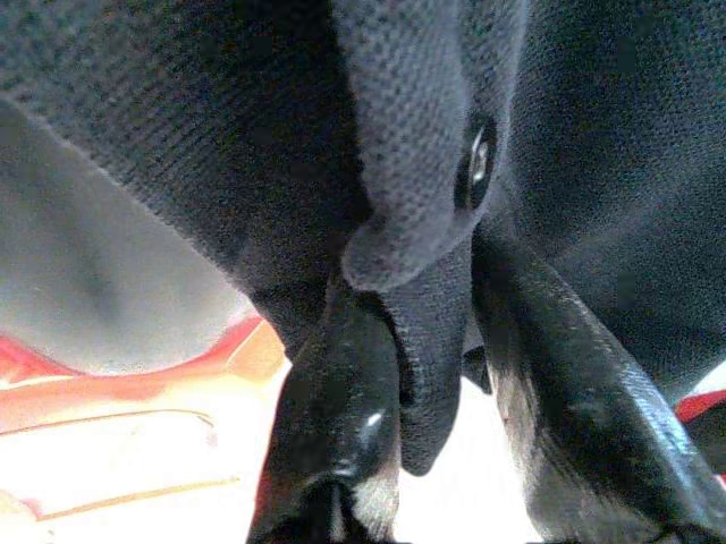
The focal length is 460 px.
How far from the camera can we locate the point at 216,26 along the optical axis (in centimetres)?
5.6

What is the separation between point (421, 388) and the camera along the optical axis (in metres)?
0.072

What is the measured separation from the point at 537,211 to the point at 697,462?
5.8 cm

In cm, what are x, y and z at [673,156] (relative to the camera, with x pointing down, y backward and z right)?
(-1.9, -8.3, 5.5)

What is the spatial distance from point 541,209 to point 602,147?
0.059 ft

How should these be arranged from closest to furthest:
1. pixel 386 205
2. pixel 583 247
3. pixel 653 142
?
pixel 386 205
pixel 653 142
pixel 583 247

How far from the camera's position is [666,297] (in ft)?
0.356

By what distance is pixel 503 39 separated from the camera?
57mm

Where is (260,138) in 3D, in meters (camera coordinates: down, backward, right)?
(-0.018, -0.069, -0.016)

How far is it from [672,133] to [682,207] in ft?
0.069

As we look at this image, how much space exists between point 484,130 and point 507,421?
44 mm

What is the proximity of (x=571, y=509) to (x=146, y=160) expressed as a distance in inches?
2.83

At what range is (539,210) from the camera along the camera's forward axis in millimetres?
99

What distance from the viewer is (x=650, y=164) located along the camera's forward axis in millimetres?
84

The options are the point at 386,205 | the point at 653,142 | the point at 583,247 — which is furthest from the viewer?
the point at 583,247

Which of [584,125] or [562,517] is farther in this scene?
[584,125]

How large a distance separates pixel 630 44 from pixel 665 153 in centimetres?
2.1

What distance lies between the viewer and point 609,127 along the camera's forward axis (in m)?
0.082

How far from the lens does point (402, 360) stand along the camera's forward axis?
0.230ft

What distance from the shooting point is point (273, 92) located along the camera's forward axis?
2.49 inches

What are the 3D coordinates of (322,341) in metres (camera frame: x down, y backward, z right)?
(0.011, -0.066, -0.006)

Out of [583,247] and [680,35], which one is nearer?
[680,35]

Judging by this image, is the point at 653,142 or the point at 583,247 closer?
the point at 653,142
